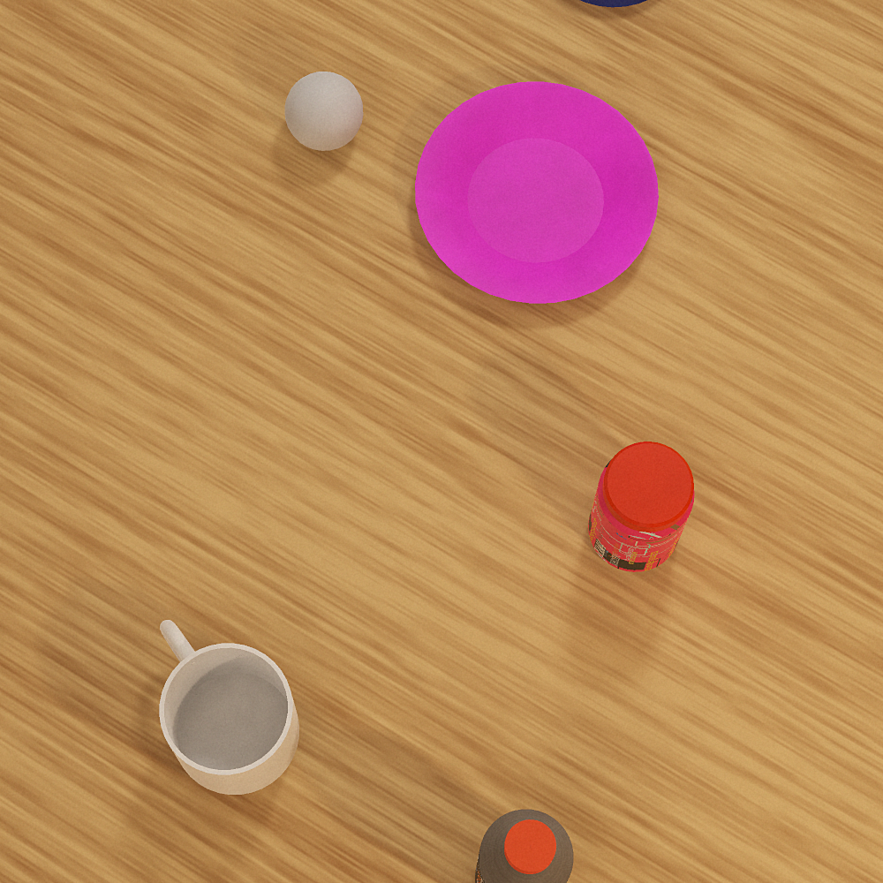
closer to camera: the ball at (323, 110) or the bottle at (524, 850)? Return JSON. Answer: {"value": "bottle"}
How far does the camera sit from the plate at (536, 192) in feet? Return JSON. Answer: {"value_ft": 5}
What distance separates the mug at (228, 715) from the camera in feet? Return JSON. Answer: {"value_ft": 5}
